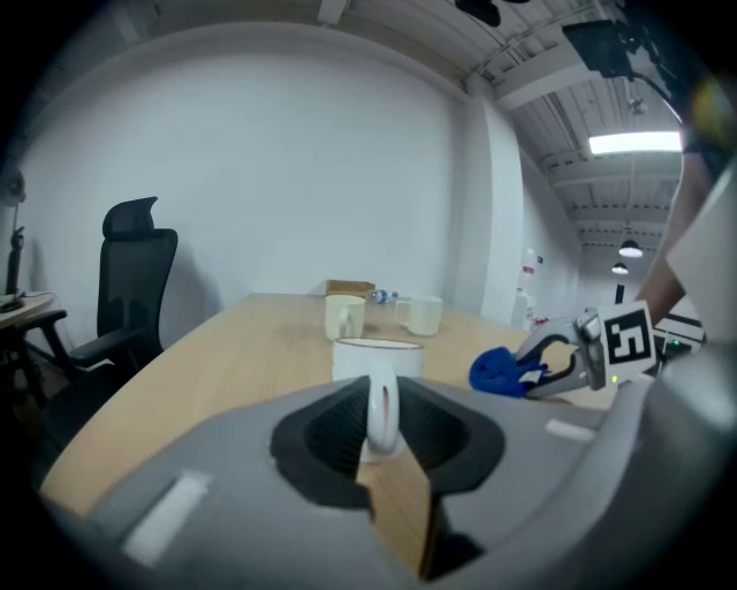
### Camera-to-point (x=354, y=314) range?
339 millimetres

### Could you estimate how far point (x=260, y=217) is from the camera?
681 millimetres

### Which is closer: point (x=399, y=216), point (x=310, y=308)?
Point (x=310, y=308)

